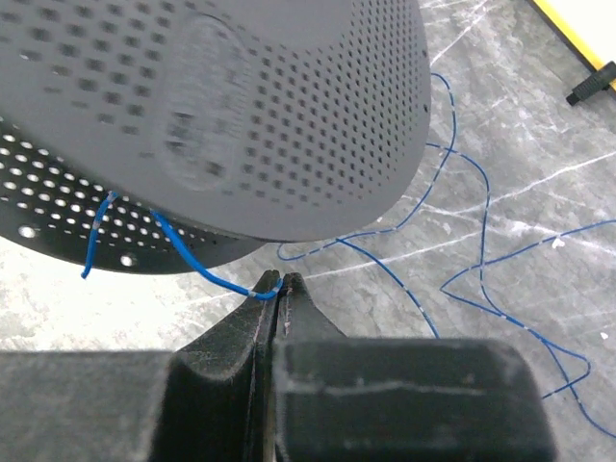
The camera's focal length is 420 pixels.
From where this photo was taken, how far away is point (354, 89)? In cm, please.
Roughly 13.4 centimeters.

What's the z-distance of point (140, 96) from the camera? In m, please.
Roughly 0.076 meters.

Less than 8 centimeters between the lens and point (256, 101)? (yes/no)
No.

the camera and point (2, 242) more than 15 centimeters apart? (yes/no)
Yes.

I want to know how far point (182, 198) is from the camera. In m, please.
Roughly 0.081 meters.

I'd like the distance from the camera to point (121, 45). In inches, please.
Roughly 3.0 inches.

